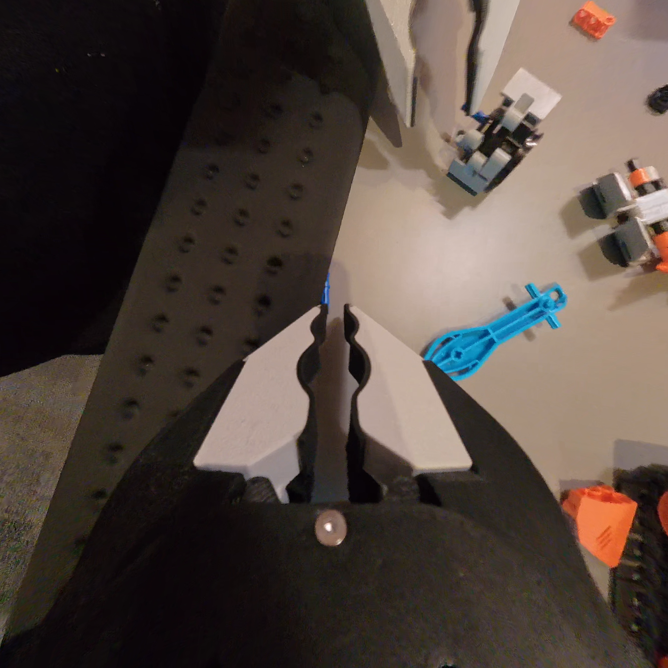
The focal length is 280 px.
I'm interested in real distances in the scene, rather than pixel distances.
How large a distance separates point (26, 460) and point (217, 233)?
123.6 centimetres

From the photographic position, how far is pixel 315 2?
16.4cm

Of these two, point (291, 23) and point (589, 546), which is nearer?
point (589, 546)

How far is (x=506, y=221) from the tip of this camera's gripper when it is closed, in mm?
120

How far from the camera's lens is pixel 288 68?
6.26 inches

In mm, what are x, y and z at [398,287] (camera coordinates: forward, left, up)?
(165, -38, 27)

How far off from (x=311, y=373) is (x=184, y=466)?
51 millimetres

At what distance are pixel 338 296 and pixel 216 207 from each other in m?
0.080

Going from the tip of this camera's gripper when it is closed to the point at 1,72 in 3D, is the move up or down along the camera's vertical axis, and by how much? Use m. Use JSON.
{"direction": "up", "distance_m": 0.071}

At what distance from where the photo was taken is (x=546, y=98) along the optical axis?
131mm

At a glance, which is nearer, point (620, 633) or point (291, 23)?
point (620, 633)

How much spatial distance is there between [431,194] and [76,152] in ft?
0.583

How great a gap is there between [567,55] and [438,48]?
86 mm

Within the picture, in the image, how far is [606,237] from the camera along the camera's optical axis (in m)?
0.171

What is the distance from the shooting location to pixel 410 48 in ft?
0.429

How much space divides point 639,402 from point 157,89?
308mm

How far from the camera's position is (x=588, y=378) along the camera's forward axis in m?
0.161

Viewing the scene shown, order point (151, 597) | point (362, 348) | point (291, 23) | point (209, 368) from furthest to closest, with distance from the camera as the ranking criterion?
1. point (291, 23)
2. point (209, 368)
3. point (362, 348)
4. point (151, 597)

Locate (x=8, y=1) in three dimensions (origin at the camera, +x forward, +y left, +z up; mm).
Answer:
(88, 102, 104)

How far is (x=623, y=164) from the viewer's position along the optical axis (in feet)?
0.582

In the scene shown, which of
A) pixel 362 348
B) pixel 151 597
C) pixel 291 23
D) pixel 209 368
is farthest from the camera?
pixel 291 23

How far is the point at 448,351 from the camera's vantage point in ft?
0.509

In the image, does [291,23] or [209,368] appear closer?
[209,368]

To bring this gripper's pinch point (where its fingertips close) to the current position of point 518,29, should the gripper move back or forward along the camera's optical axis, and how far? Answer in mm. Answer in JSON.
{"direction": "forward", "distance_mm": 35}

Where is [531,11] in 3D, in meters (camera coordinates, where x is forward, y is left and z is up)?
(0.190, -0.134, 0.218)

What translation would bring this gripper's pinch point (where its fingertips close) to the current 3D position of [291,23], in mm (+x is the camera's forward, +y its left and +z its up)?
(10, 25, 166)

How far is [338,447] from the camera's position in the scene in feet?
0.503
